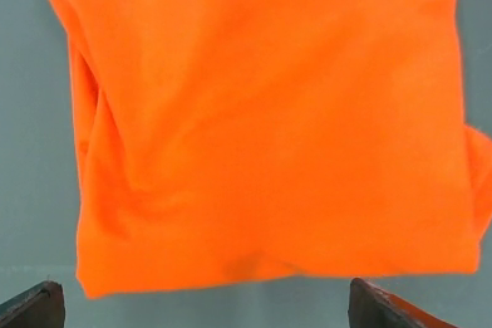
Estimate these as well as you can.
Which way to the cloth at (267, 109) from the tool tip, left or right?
right

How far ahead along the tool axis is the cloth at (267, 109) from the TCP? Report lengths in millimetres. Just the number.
118

